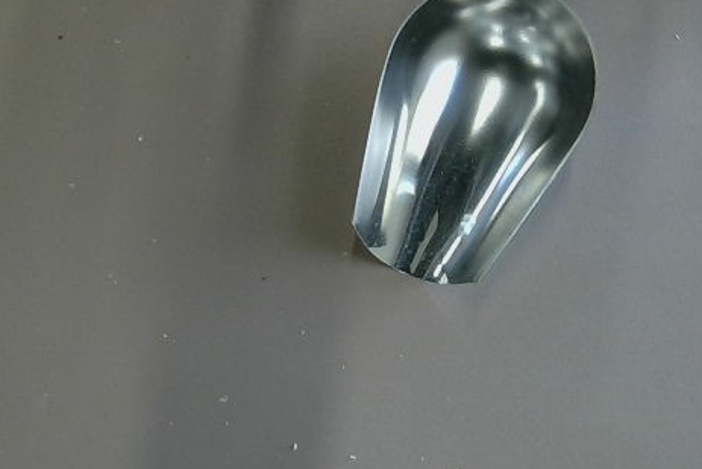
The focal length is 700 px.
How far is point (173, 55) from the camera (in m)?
0.37
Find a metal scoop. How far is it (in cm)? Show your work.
Position in the image: (470, 147)
Edge pixels: (412, 14), (594, 75)
Size in the image = sqrt((594 - 412)^2 + (75 - 14)^2) = 192 px
Real size: about 9.2 cm
Distance = focal length * real size / size in the image = 700 * 9.2 / 192 = 33.5 cm
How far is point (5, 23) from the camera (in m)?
0.38
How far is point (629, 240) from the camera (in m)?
0.36
